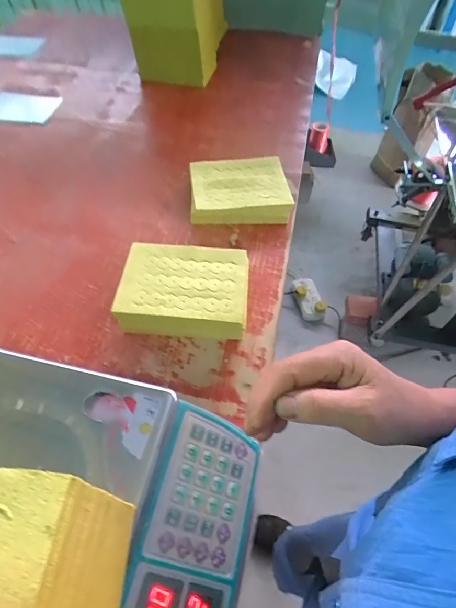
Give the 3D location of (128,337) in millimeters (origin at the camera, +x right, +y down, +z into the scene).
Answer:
(-130, 44, 483)

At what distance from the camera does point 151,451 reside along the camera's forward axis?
0.315m

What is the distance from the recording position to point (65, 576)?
17.9cm

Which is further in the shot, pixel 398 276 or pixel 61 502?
pixel 398 276

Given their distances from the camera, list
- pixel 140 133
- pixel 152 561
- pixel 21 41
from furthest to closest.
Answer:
pixel 21 41 > pixel 140 133 > pixel 152 561

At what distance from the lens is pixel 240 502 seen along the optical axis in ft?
1.146

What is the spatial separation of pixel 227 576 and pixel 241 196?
49.9cm

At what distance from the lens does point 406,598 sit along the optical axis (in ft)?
0.600

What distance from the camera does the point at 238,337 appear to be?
48.8cm

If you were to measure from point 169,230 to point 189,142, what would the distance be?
0.810 feet

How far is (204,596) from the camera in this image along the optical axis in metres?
0.303

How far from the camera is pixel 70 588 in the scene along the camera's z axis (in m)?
0.185

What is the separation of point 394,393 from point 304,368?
2.47 inches

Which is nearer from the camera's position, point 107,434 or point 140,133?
point 107,434

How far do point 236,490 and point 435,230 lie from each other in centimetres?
164.2

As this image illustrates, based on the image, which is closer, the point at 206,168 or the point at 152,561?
the point at 152,561

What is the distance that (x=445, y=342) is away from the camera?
126.0cm

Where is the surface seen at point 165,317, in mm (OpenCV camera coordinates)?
(-77, 17, 453)

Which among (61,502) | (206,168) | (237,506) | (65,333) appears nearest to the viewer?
(61,502)

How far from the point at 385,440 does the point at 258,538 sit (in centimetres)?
105.1

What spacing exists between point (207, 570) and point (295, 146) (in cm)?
70.3

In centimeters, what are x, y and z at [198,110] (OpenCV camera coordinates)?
(-6.4, -41.8, 79.6)

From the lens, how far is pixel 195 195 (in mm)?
601
